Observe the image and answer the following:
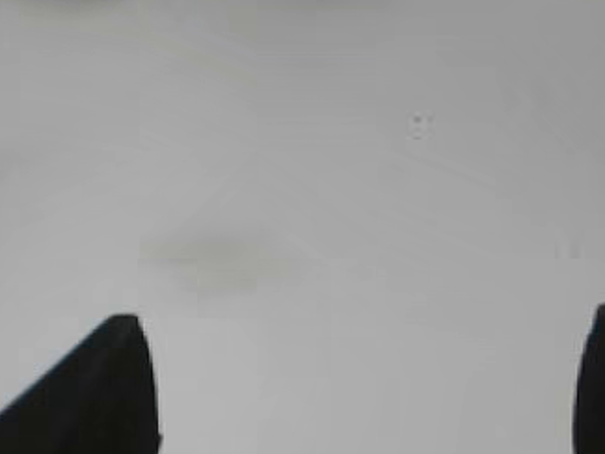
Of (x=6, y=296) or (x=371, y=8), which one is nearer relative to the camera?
(x=6, y=296)

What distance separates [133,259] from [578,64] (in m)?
0.224

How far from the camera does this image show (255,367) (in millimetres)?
360

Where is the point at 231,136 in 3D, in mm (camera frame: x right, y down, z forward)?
(-32, -41, 416)

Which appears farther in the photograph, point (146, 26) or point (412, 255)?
point (146, 26)

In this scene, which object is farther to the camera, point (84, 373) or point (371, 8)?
point (371, 8)

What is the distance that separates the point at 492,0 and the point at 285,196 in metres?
0.151

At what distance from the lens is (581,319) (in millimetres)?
360

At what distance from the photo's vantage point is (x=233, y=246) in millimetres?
387

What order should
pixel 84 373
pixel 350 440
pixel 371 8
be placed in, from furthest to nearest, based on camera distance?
pixel 371 8, pixel 350 440, pixel 84 373

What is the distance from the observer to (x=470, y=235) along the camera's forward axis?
15.06 inches

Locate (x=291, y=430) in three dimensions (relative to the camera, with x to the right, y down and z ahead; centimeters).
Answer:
(-0.4, 7.6, 34.6)

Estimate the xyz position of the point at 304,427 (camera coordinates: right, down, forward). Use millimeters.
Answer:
(1, 75, 346)

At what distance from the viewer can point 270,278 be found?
379 millimetres

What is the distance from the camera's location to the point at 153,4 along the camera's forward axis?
0.459 m

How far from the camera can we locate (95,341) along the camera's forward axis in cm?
11.0

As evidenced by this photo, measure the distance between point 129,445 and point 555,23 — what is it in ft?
1.244

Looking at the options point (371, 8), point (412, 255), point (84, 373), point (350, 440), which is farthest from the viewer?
point (371, 8)

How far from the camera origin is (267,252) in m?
0.385

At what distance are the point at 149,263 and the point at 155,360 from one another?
0.043 metres

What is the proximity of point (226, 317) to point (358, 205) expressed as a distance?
0.074 metres

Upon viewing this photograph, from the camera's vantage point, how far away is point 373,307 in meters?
0.369

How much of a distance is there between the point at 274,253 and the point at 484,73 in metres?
0.136
